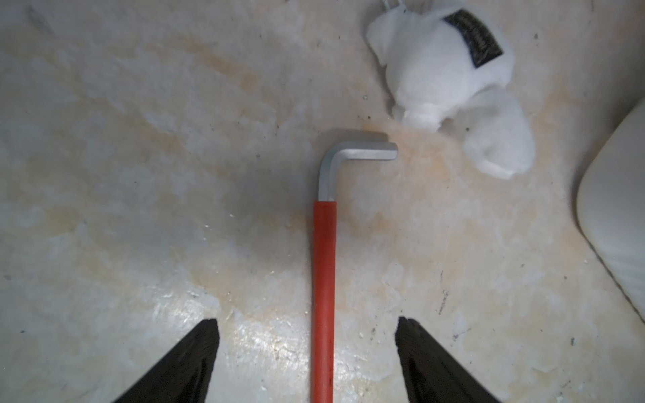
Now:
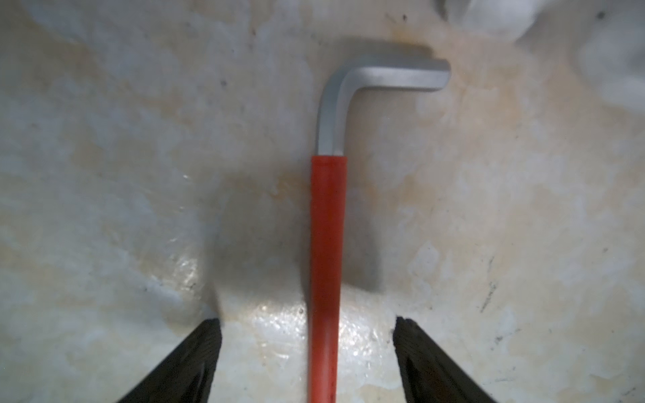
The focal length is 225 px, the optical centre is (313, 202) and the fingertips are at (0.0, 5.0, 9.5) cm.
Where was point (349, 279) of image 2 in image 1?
[340, 288]
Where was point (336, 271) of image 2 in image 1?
[331, 281]
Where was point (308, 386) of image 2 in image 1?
[311, 375]
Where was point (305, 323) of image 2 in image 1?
[309, 322]
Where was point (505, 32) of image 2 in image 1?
[428, 128]
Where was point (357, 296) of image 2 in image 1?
[347, 301]
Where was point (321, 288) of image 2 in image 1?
[321, 294]
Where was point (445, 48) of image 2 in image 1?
[396, 134]
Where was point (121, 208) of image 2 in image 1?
[185, 237]
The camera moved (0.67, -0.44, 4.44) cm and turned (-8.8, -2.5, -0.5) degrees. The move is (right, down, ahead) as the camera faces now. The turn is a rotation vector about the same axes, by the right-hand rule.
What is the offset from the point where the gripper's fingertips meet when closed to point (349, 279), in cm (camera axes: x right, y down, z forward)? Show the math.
Same point in image 1: (340, 288)
Lens distortion: small, but non-square pixels can throw off triangulation
Depth ~ 10.3 cm
Right of the camera ~ 1.7 cm
Down from the camera ~ 3.3 cm
From the fingertips = (right, down, depth) - fingertips = (1.7, 3.3, 10.3) - (0.0, 5.0, 9.5) = (1.7, -1.7, 0.8) cm
Between the fingers? maybe
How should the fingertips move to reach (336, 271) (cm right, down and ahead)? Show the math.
Same point in image 1: (331, 281)
Lens distortion: small, but non-square pixels can throw off triangulation
Depth ~ 8.6 cm
Right of the camera = (x - centre x) * depth / focal length = (336 - 313) * 8.6 / 225 = 0.9 cm
Down from the camera = (y - centre y) * depth / focal length = (271 - 202) * 8.6 / 225 = 2.6 cm
From the fingertips = (right, down, depth) - fingertips = (0.9, 2.6, 8.6) - (0.0, 5.0, 9.5) = (0.9, -2.4, -0.9) cm
Between the fingers? no
